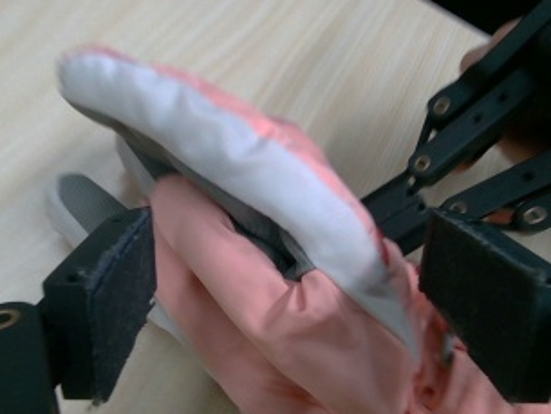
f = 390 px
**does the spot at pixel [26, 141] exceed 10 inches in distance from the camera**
No.

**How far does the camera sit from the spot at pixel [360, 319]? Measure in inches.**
4.2 inches.

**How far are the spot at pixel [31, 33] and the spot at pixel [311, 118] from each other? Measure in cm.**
16.6 centimetres.

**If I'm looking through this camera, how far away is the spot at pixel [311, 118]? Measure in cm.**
23.8 centimetres.

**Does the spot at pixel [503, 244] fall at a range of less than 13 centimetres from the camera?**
Yes.

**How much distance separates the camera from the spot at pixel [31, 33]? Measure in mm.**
212 millimetres.

